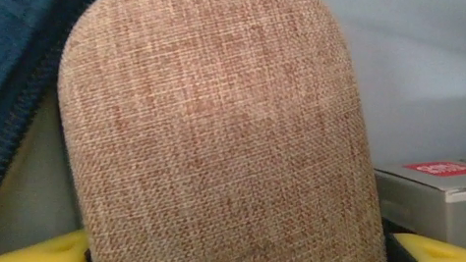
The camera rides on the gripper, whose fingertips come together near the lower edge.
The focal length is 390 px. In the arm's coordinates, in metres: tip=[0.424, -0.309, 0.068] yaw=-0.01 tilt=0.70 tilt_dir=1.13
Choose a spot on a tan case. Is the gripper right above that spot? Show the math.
Tan case: at (208, 146)
Spot straight below the gripper: (254, 251)
Error right in the image ~ -0.017 m
Error up in the image ~ 0.023 m
Image right, in the arm's axes = (cos(yaw), sin(yaw)) = (cos(-0.01), sin(-0.01)) = (1.000, -0.010)
Image up, in the arm's axes = (-sin(yaw), cos(yaw)) = (0.010, 1.000)
Move = error right * image right + error up * image up = -0.017 * (1.000, -0.010) + 0.023 * (0.010, 1.000) = (-0.017, 0.023) m
Target = tip + move = (0.424, -0.309) + (-0.017, 0.023) = (0.407, -0.286) m
Distance to move = sqrt((-0.017)**2 + 0.023**2) = 0.029 m
Lined up (within 0.02 m)? 0.029 >= 0.02, so no
